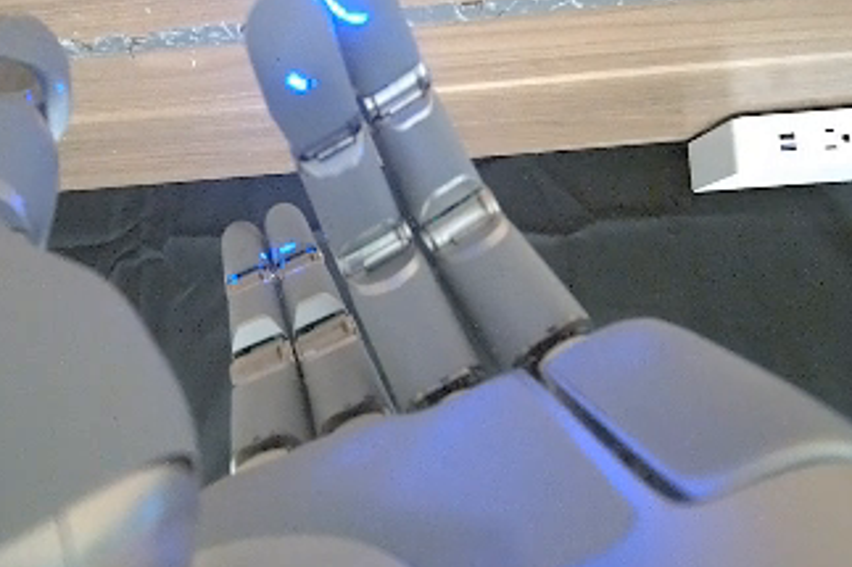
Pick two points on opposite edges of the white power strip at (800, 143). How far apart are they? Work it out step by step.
True span ≈ 6.1 cm
Opposite edges: (798, 111), (804, 182)
Span in pixels = √((804 - 798)² + (182 - 111)²) = 71 px
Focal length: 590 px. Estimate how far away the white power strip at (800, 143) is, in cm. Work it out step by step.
Distance from the camera = focal length × true span / span in pixels = 590 × 6.1 / 71 = 50.7 cm
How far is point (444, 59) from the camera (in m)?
0.336
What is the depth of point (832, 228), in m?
0.516
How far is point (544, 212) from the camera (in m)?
0.541
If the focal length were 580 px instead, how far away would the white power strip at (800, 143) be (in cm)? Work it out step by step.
Distance from the camera = focal length × true span / span in pixels = 580 × 6.1 / 71 = 49.8 cm
